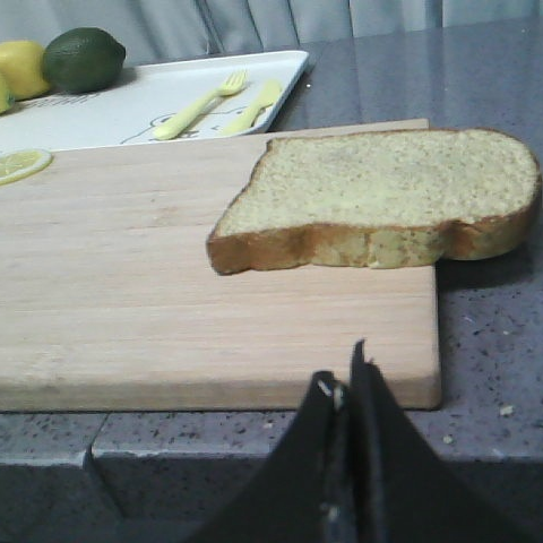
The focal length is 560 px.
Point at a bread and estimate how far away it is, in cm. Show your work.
Pixel: (386, 197)
Endpoints: (229, 206), (540, 194)
Apparent span = sqrt((540 - 229)^2 + (206 - 194)^2) = 311 px
Actual span: about 14.0 cm
Distance = focal length * actual span / apparent span = 560 * 14.0 / 311 = 25.2 cm
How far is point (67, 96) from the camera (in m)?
0.624
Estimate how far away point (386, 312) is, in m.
0.210
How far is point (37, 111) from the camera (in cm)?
58.2
